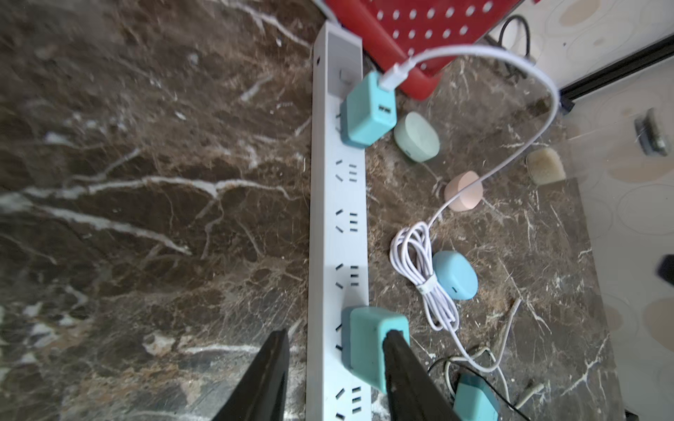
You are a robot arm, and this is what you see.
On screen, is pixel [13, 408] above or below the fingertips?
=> Below
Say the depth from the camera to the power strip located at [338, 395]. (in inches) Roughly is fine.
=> 7 in
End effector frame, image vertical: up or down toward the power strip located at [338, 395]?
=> Down
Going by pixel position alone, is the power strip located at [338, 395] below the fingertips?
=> Yes
